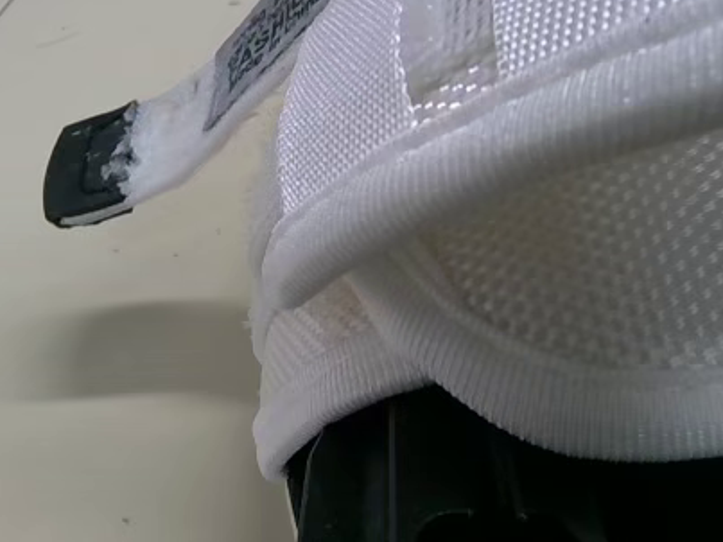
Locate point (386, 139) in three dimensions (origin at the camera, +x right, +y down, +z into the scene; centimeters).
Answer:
(0.2, -1.1, 6.0)

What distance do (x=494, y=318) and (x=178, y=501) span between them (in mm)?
75

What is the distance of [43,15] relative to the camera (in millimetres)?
268

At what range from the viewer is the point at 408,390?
63 mm

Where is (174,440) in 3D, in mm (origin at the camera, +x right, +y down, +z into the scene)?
(-32, 29, 122)

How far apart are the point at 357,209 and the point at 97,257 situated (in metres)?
0.117

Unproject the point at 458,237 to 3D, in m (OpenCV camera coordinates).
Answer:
(0.008, -0.003, 0.062)

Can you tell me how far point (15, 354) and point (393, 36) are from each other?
0.117 m

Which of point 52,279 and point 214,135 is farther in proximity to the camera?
point 52,279

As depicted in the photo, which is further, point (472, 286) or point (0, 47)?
point (0, 47)

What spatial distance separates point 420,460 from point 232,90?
0.243ft

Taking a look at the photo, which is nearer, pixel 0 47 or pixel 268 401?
pixel 268 401

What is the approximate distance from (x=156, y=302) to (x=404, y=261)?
96 mm

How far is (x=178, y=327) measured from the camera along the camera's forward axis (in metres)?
0.140

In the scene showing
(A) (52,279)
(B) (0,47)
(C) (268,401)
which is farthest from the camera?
(B) (0,47)

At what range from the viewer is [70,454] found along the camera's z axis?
12.6cm

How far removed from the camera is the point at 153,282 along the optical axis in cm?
15.0

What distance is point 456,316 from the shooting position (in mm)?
61

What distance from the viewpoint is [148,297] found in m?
0.148

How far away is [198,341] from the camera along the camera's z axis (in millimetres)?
136

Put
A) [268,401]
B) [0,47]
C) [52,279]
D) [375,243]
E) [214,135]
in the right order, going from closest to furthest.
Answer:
[375,243], [268,401], [214,135], [52,279], [0,47]

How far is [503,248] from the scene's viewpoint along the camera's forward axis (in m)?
0.060
